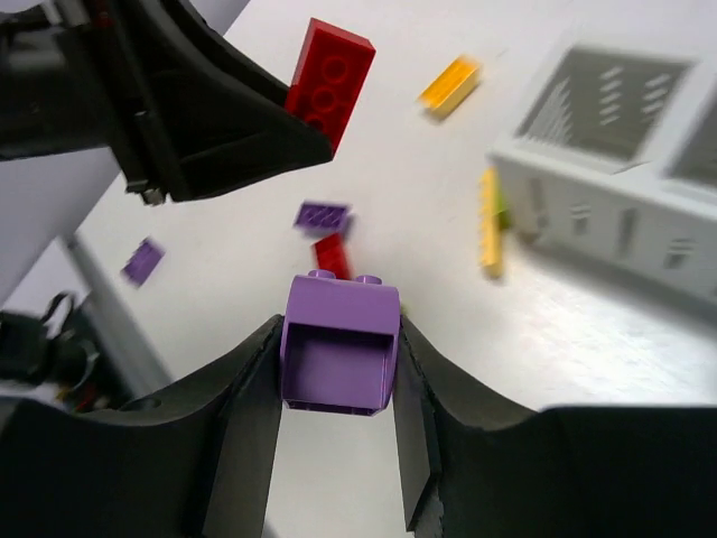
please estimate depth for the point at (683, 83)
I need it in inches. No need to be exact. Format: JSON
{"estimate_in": 10}
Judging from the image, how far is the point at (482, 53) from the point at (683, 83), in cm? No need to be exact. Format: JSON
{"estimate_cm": 28}
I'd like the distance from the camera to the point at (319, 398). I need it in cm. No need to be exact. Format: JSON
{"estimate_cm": 13}
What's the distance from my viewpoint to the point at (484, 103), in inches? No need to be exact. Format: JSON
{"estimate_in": 19}
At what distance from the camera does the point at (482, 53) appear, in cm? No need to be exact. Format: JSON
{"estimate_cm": 49}
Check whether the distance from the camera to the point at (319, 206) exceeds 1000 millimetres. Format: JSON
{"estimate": false}
